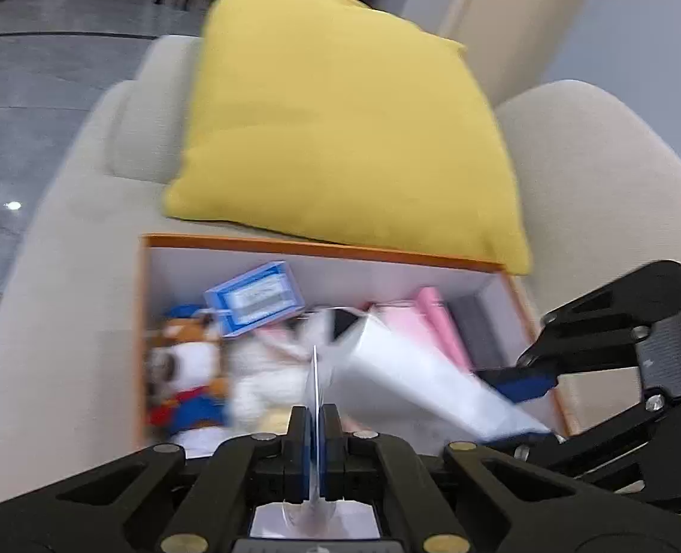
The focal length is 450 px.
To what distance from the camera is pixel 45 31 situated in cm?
168.9

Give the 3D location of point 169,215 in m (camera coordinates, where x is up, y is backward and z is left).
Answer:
(0.071, -0.470, 0.189)

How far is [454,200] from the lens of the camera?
0.52 meters

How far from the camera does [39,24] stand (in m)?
1.75

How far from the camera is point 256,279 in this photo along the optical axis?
0.30 m

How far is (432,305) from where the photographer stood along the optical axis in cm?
35.6

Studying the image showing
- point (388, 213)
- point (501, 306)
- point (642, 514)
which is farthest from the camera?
point (388, 213)

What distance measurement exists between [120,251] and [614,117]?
700 mm

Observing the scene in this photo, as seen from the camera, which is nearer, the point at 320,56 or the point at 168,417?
the point at 168,417

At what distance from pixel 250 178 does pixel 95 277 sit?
0.628 ft

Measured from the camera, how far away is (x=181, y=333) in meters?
0.28

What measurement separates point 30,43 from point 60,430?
219.1 cm

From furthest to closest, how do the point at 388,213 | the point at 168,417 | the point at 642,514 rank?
the point at 388,213
the point at 168,417
the point at 642,514

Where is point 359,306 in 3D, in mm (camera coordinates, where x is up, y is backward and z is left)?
(-25, -371, -15)

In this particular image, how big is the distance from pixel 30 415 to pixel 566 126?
794 millimetres

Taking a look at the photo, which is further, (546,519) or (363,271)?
(363,271)

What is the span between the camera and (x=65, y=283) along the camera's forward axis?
0.38 m

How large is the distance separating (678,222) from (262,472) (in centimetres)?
57.2

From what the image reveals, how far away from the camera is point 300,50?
491 mm

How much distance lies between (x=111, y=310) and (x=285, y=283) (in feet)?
0.63

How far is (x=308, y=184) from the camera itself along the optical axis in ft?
1.56

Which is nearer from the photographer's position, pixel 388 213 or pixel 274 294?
pixel 274 294

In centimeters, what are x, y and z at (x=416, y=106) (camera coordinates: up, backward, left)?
(20.7, -51.5, -9.4)
